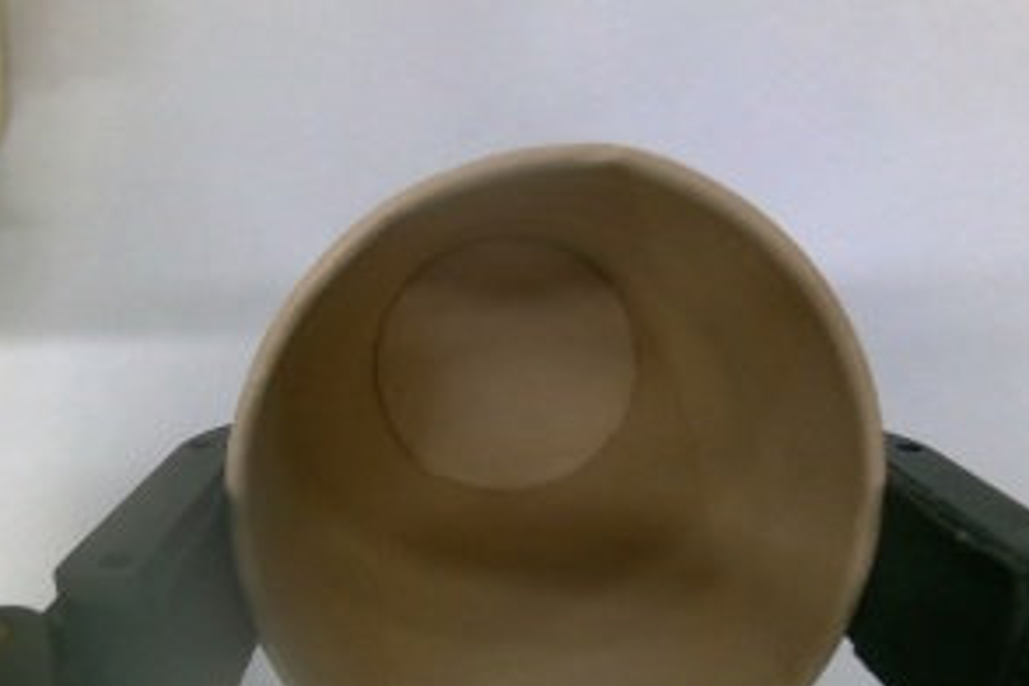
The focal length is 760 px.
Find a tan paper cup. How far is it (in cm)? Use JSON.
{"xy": [551, 474], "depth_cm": 15.9}
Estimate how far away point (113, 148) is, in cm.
19.6
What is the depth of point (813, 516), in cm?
8.3
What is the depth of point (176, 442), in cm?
21.4
